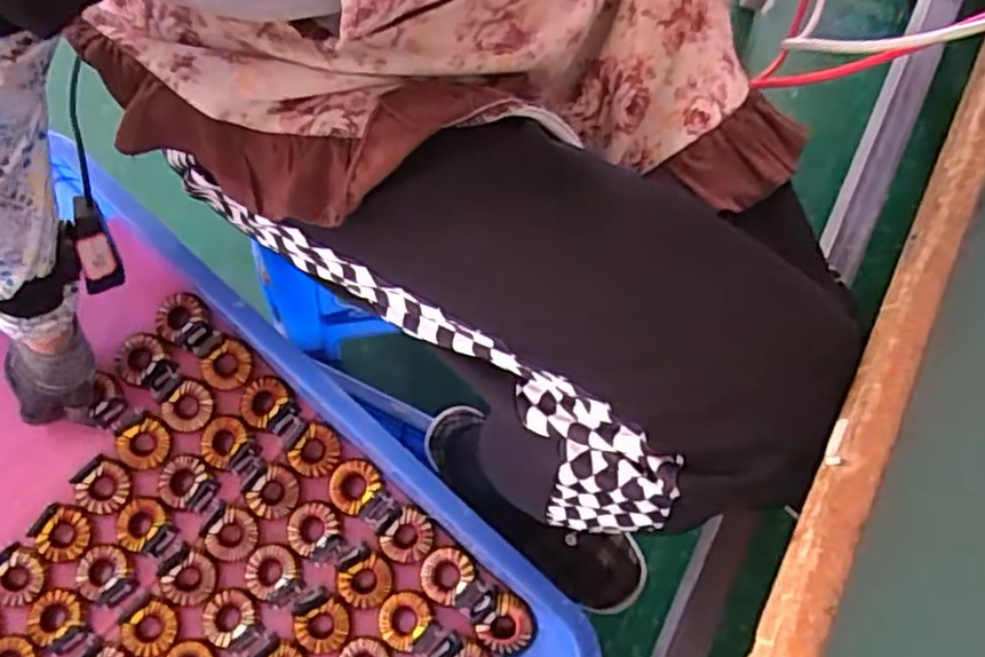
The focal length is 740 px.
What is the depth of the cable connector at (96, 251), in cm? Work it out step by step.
Edges: (82, 196), (106, 291)
Real size ≈ 7.3 cm
Size in the image = √((106 - 82)² + (291 - 196)²) = 98 px
Depth = focal length · real size / size in the image = 740 · 7.3 / 98 = 55.1 cm
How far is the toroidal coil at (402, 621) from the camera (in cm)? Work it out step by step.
Edges: (419, 595), (385, 641)
Real size ≈ 5.0 cm
Size in the image = √((419 - 385)² + (641 - 595)²) = 57 px
Depth = focal length · real size / size in the image = 740 · 5.0 / 57 = 64.9 cm
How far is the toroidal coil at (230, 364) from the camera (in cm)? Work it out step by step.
Edges: (208, 383), (248, 349)
Real size ≈ 4.9 cm
Size in the image = √((248 - 208)² + (383 - 349)²) = 52 px
Depth = focal length · real size / size in the image = 740 · 4.9 / 52 = 69.7 cm
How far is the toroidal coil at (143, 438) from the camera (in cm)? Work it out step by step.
Edges: (114, 442), (171, 442)
Real size ≈ 5.3 cm
Size in the image = 171 - 114 = 57 px
Depth = focal length · real size / size in the image = 740 · 5.3 / 57 = 68.8 cm
